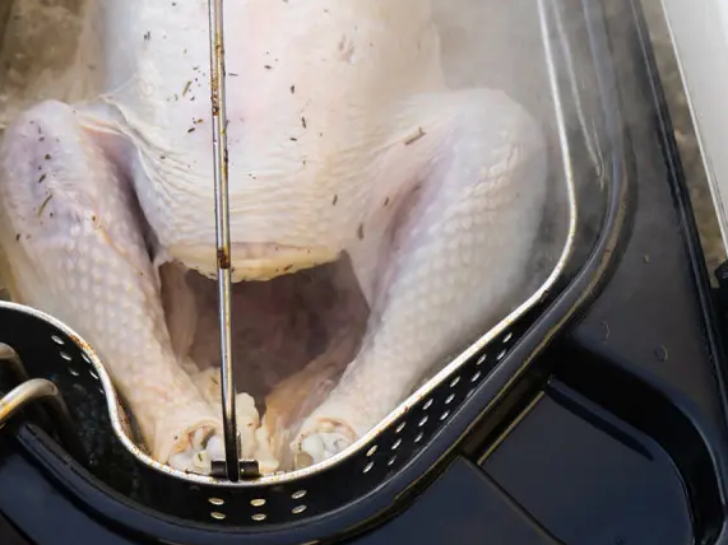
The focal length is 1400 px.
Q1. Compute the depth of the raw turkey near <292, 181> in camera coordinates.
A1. 71 cm.

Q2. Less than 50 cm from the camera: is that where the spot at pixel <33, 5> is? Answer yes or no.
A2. No.

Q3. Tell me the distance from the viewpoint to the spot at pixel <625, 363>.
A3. 66 cm.

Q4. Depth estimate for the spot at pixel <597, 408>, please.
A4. 68 cm.

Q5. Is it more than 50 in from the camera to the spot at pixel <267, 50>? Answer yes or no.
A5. No.

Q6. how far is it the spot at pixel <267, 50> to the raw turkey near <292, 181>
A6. 7 cm.

